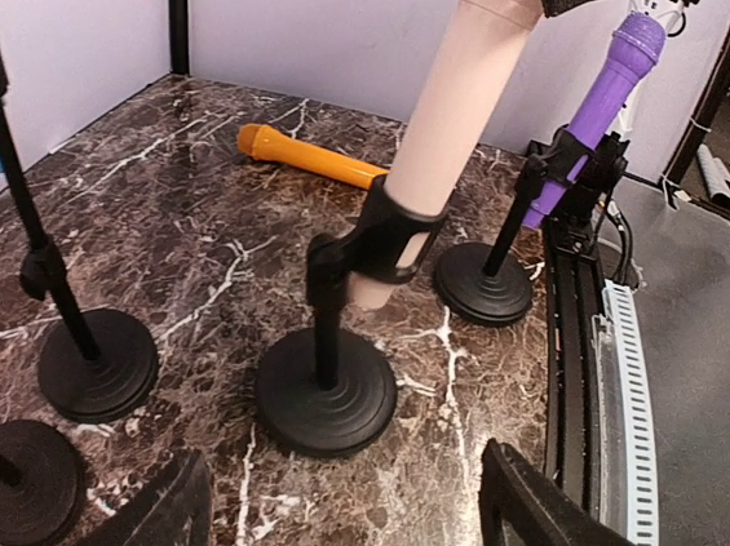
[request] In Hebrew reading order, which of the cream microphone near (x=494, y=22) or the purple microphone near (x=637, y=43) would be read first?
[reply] the purple microphone
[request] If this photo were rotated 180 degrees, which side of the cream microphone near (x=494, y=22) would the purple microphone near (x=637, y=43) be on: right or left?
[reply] left
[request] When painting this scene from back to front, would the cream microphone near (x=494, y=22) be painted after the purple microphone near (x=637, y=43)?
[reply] yes
